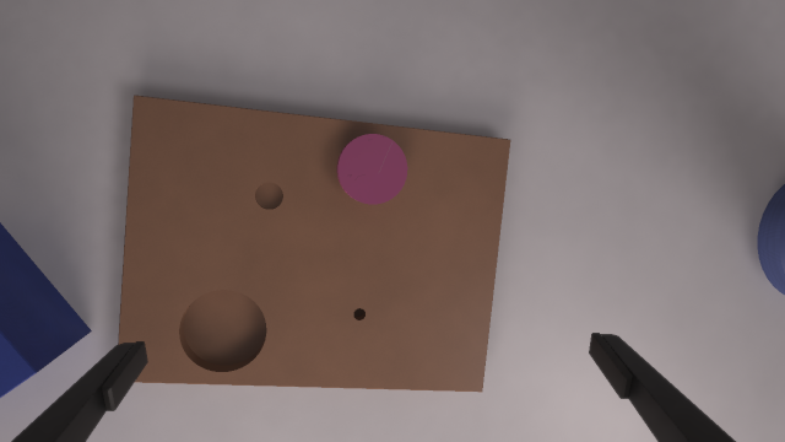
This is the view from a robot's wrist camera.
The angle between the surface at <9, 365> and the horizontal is 0 degrees.
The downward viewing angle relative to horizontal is 79 degrees.
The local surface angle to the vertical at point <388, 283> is 90 degrees.
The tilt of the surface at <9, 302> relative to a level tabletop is 90 degrees.
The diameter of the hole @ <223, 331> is 2 inches.
